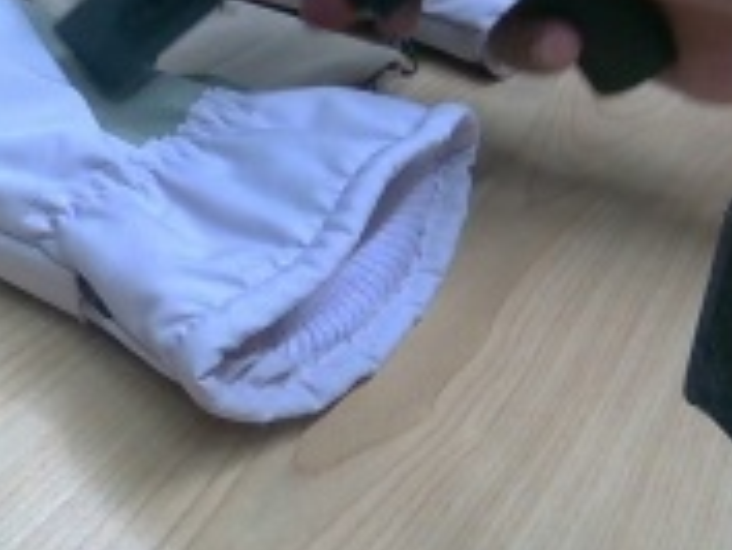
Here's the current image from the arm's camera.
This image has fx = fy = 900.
How much distance separates the camera from point column 382, row 543? -> 16.6 cm
Is the gap between the camera and point column 667, row 403 smaller than 15 cm? -> no
Please determine whether point column 498, row 432 is closer to the camera than point column 299, row 531. -> no
Estimate how far point column 47, row 101 lies from point column 171, row 2 in the physical scene. -> 4.0 cm
How much is the distance from point column 299, row 531 to point column 382, row 543? -> 1.4 cm
